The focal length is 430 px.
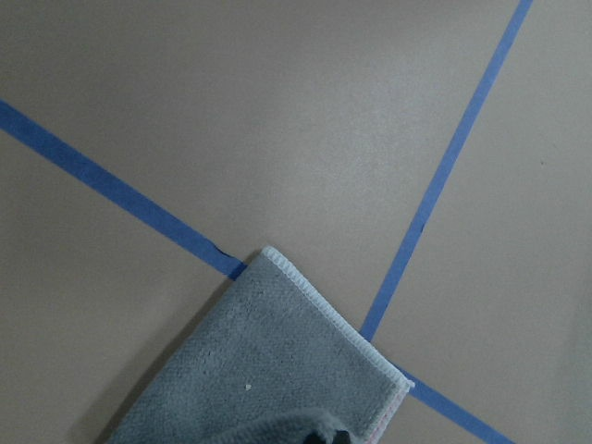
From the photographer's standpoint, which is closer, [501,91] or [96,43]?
[96,43]

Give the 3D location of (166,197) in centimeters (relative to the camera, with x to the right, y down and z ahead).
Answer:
(-6.1, -1.3, 20.5)

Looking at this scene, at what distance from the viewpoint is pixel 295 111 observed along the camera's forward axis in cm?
23.5

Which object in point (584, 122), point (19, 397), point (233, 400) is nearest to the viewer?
point (19, 397)

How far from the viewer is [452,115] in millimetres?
282

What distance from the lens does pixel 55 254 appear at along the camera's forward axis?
0.604ft

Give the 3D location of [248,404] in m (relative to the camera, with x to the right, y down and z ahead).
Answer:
(-0.024, 0.090, 0.212)

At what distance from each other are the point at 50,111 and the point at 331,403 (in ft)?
0.65

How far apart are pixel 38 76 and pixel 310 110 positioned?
0.430ft

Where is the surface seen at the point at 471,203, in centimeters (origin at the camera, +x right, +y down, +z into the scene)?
(11.7, -1.3, 28.5)

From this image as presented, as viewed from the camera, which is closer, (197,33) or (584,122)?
(197,33)

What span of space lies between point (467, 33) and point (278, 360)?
24.6 cm

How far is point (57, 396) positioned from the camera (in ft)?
0.60

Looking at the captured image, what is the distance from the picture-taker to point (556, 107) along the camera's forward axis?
326mm

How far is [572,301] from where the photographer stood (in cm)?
32.3

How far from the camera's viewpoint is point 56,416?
18.1cm

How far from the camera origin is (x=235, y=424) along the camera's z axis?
0.21 metres

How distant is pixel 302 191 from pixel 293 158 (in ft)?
0.06

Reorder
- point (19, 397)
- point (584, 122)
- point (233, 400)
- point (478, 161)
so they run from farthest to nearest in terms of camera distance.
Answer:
point (584, 122) → point (478, 161) → point (233, 400) → point (19, 397)

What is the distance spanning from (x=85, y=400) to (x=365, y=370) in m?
0.14

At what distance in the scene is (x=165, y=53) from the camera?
8.18 inches

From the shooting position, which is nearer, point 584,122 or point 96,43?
point 96,43

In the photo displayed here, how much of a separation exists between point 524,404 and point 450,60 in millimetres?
241
